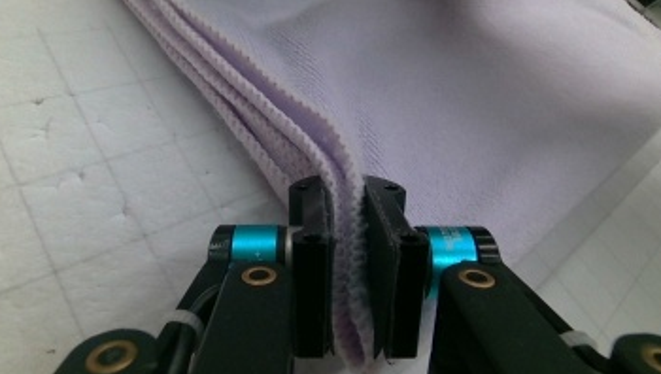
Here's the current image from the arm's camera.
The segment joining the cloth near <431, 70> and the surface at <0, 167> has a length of 16.0 cm.
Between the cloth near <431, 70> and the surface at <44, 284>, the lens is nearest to the surface at <44, 284>.
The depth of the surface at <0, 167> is 9.1 cm.
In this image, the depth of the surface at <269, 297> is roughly 6.4 cm.
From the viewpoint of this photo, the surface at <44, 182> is 9.4 cm away.
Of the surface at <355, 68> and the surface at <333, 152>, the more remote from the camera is the surface at <355, 68>.
